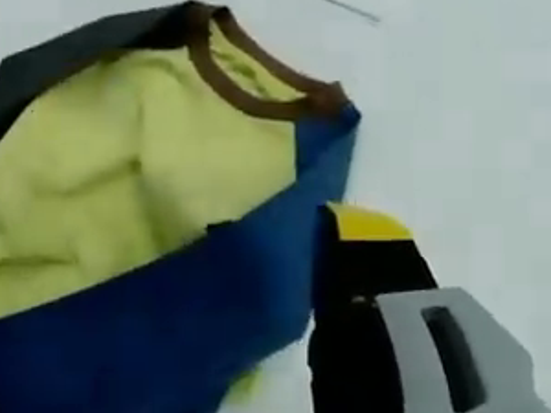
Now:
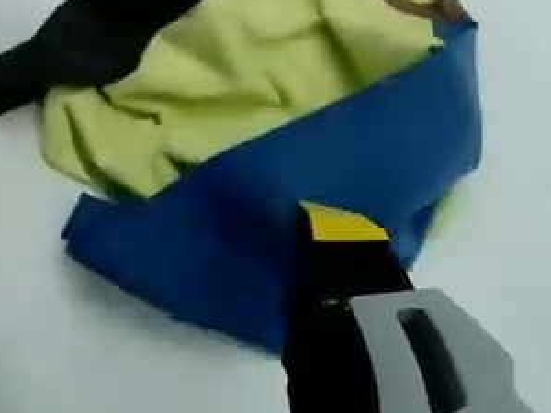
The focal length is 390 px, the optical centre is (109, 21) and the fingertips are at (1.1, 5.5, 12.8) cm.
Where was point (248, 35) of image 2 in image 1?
[40, 193]
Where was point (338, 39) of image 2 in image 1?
[146, 189]
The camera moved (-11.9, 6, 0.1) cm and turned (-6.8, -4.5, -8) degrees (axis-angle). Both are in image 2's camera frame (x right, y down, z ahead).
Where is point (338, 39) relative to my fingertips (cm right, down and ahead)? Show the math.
Match in image 1: (146, 189)
Lens distortion: too large to triangulate
Depth by eye ~ 22.9 cm
Right of the camera ~ 15.4 cm
Down from the camera ~ 1.2 cm
From the fingertips = (right, down, depth) - fingertips = (15.4, 1.2, 22.9) - (1.1, 5.5, 12.8) = (14.3, -4.3, 10.1) cm
Between the fingers? no
